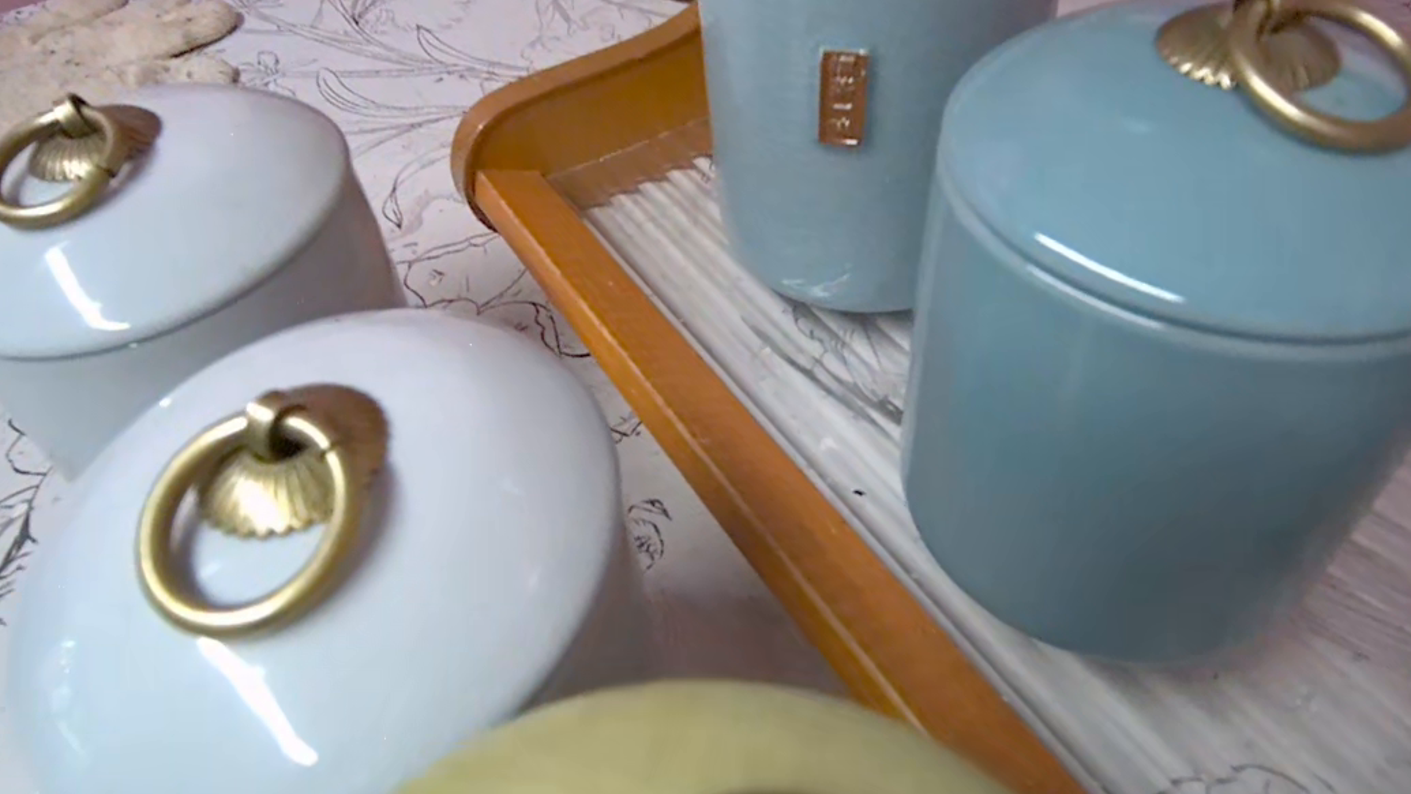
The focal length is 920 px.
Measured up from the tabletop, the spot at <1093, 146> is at 98mm.
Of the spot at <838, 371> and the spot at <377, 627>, the spot at <838, 371> is lower.
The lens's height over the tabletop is 166mm.
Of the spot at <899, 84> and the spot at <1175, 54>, the spot at <899, 84> is lower.
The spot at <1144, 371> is 80mm above the tabletop.
